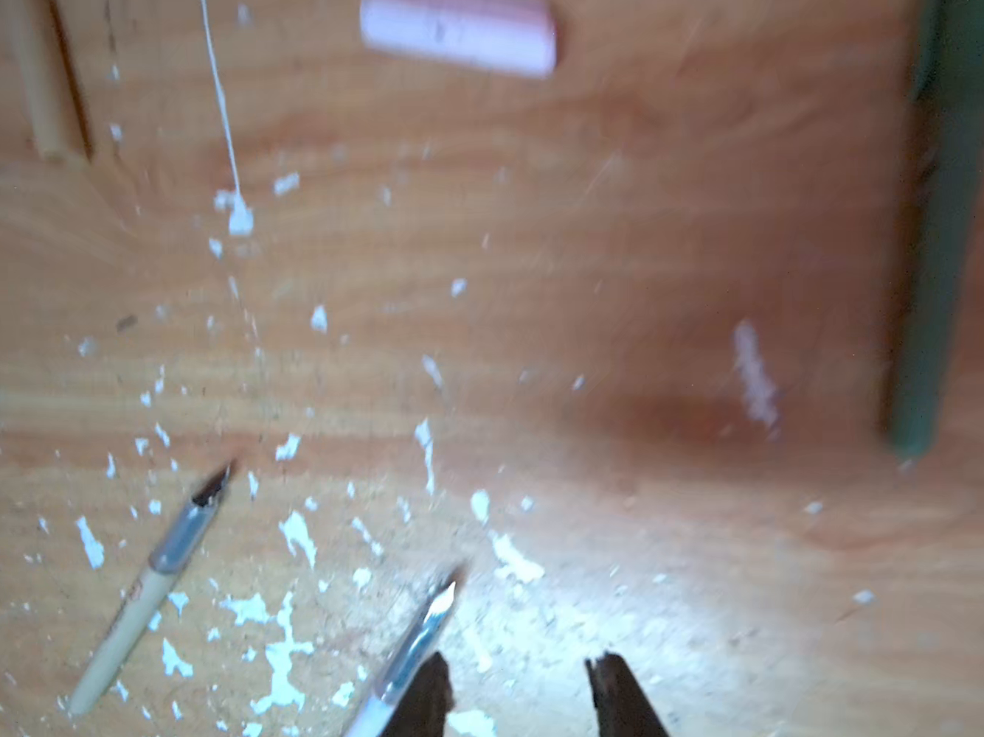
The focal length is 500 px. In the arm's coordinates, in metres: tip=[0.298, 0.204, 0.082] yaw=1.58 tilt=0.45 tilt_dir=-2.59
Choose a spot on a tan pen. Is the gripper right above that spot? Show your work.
Tan pen: pixel (146, 592)
Where the gripper would land: (568, 550)
Error right in the image ≈ -0.156 m
Error up in the image ≈ -0.024 m
Image right, in the arm's axes = (cos(yaw), sin(yaw)) = (cos(1.58), sin(1.58)) = (-0.009, 1.000)
Image up, in the arm's axes = (-sin(yaw), cos(yaw)) = (-1.000, -0.009)
Move = error right × image right + error up × image up = -0.156 × (-0.009, 1.000) + (-0.024) × (-1.000, -0.009) = (0.025, -0.156) m
New position = tip + move = (0.298, 0.204) + (0.025, -0.156) = (0.323, 0.048) m
Length of the move = √(0.025² + (-0.156)²) = 0.158 m
Lined up (within 0.02 m)? 0.158 ≥ 0.02, so no
